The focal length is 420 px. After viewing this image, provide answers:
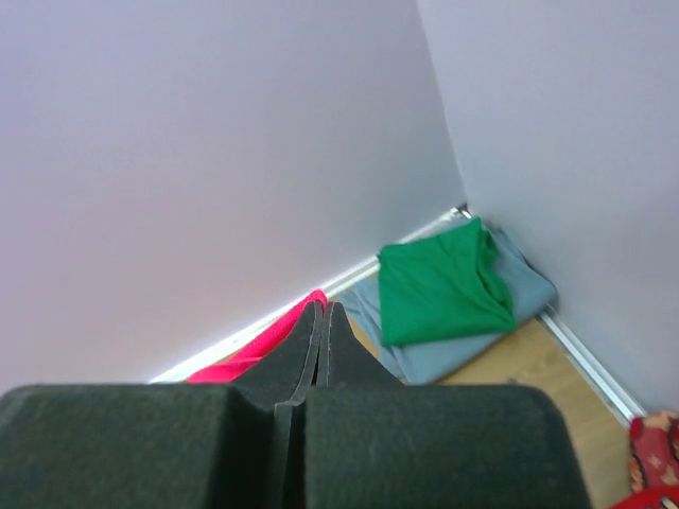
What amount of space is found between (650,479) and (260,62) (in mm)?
663

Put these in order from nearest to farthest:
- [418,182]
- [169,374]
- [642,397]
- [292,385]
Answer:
1. [292,385]
2. [642,397]
3. [418,182]
4. [169,374]

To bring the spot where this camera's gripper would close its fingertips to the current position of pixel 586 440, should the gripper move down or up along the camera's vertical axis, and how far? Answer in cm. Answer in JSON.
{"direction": "down", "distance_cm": 21.3}

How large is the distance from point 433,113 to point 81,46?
47.4cm

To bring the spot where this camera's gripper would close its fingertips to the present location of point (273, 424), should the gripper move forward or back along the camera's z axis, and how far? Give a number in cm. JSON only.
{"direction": "back", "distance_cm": 10.3}

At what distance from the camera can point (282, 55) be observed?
519 mm

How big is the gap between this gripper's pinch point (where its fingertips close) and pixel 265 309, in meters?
0.708

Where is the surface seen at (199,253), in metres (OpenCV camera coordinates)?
(-0.235, -0.005, 0.685)

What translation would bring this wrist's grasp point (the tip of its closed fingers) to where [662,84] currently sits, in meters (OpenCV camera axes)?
(0.221, -0.135, 0.127)

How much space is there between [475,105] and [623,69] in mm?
257

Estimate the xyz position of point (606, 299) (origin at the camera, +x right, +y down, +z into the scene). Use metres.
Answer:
(0.324, 0.053, 0.506)

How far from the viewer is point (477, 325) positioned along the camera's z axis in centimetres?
60.3

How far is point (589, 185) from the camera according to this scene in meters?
0.411

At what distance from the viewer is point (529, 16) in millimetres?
355

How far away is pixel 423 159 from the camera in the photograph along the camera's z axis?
2.333ft

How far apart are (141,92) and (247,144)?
14.6cm

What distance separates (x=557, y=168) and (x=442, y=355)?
1.014ft

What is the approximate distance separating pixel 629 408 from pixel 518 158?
0.360 m

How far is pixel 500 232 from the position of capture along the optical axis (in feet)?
2.331

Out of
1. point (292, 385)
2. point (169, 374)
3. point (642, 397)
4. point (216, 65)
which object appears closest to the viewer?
point (292, 385)

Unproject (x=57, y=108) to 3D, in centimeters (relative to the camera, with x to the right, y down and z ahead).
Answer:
(-32.8, -17.1, 47.4)

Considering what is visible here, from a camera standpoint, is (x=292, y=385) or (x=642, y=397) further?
(x=642, y=397)

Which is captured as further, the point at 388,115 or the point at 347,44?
the point at 388,115

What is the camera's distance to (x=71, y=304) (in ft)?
2.188

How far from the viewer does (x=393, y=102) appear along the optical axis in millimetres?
615

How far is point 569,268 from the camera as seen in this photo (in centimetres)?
55.5

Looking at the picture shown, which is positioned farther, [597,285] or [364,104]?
[364,104]
